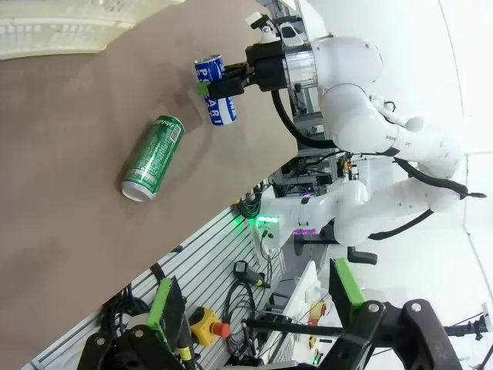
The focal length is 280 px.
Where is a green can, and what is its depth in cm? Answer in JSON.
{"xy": [153, 156], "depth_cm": 38.3}
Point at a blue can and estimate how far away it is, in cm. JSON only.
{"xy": [222, 111], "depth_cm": 53.0}
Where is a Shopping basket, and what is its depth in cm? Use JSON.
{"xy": [70, 35], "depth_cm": 24.4}
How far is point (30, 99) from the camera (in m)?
0.252
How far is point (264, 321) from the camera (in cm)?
66.0
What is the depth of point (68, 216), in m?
0.302
